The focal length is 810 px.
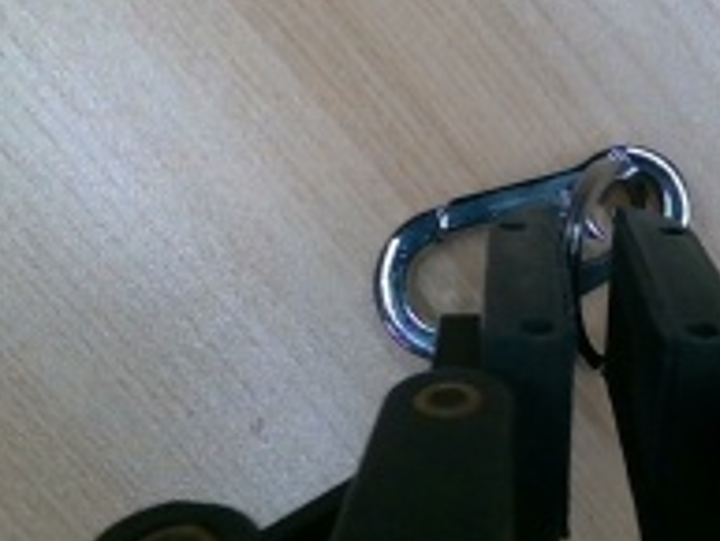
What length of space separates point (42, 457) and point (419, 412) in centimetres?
8.3

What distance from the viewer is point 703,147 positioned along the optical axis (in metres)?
0.118

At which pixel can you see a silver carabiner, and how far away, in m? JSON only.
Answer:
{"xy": [397, 292], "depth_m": 0.124}

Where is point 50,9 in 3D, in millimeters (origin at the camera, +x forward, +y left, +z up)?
(131, 45, 39)

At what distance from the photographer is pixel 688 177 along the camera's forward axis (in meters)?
0.119

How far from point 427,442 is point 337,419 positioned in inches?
2.47

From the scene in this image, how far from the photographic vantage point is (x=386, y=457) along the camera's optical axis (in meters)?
0.065

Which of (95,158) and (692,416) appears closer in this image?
(692,416)

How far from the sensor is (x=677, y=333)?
0.072m

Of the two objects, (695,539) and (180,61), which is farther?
(180,61)

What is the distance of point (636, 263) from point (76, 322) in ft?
0.283

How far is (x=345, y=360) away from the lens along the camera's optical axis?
127mm

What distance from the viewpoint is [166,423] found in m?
0.131

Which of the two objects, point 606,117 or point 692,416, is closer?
point 692,416

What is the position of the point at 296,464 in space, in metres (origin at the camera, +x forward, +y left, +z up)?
(0.129, 0.009, -0.029)

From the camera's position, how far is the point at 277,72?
127mm

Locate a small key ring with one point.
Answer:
[595,199]

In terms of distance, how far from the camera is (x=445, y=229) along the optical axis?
12.3 cm

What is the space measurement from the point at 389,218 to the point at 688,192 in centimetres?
4.6
